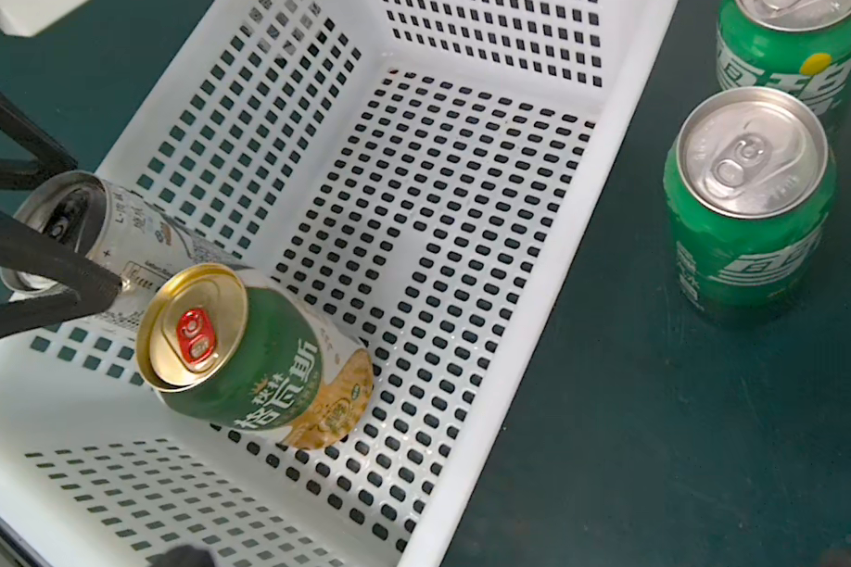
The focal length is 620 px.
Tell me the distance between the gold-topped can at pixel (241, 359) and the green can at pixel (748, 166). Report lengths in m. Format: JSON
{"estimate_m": 0.221}
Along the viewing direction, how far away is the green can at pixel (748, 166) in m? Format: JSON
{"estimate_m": 0.246}
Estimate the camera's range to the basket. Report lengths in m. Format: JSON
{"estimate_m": 0.445}
